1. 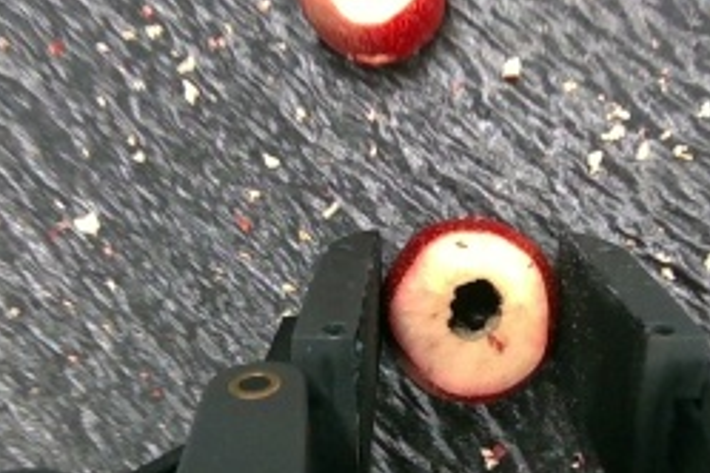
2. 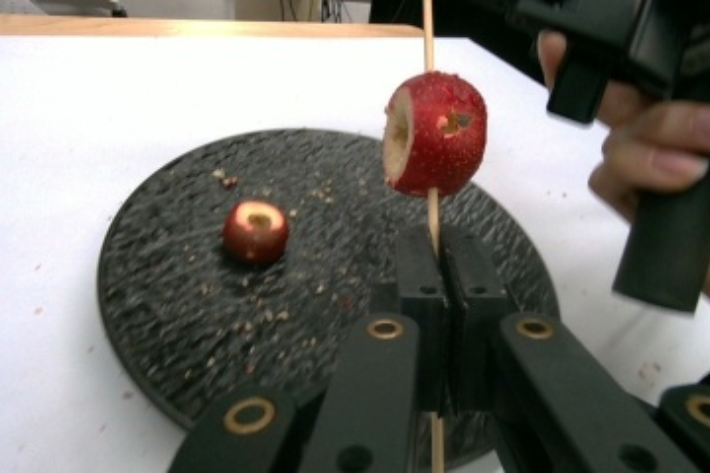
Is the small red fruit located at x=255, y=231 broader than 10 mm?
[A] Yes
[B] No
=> A
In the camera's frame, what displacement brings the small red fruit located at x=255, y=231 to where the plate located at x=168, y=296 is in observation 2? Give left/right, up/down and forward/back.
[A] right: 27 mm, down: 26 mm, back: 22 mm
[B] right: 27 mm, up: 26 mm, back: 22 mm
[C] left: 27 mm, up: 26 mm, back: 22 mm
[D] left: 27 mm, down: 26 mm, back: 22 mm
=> D
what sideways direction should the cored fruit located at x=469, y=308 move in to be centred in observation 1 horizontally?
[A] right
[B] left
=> B
